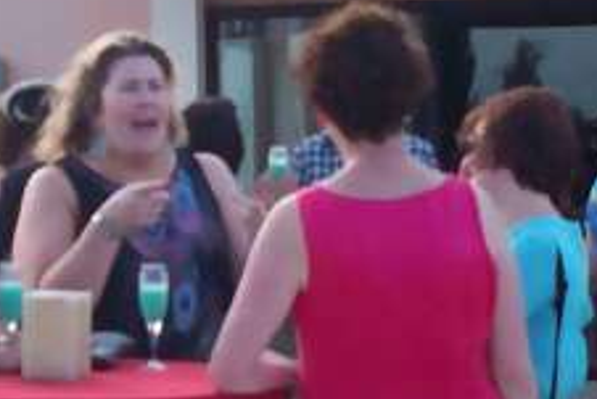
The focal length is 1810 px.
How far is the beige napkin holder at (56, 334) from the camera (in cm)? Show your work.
Edges: (52, 289), (52, 381)
Real size ≈ 15.2 cm
Size in the image = 381 − 289 = 92 px
Distance from the camera = focal length × real size / size in the image = 1810 × 15.2 / 92 = 299.0 cm
